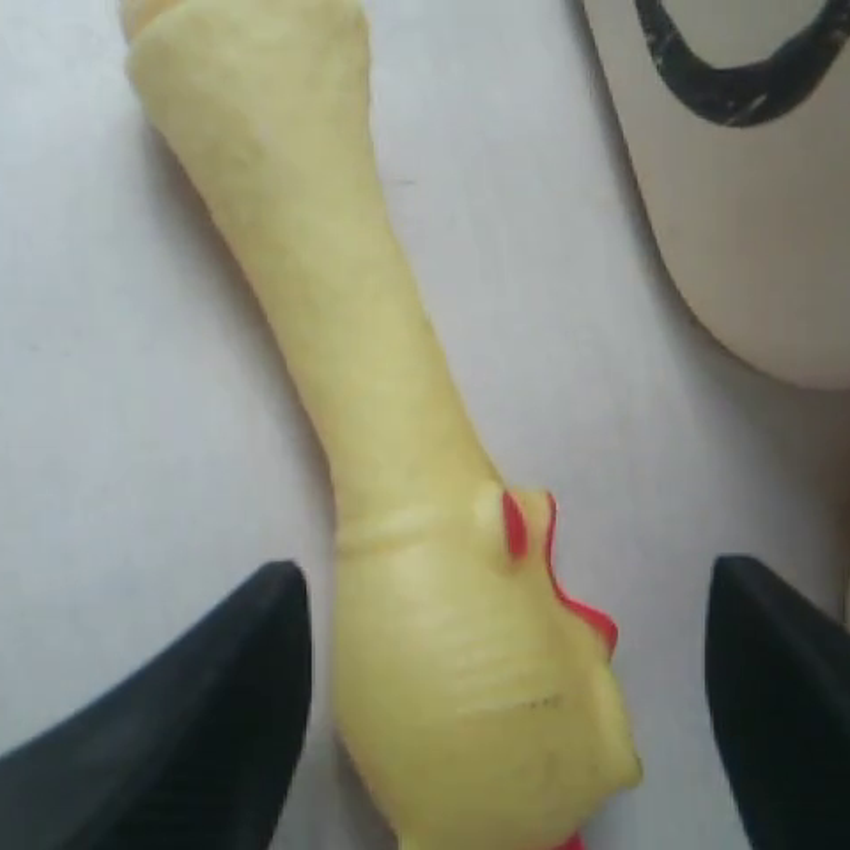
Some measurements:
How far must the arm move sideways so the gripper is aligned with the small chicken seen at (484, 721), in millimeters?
Left 3 millimeters.
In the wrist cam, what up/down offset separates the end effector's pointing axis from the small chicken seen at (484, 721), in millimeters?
Down 17 millimeters.
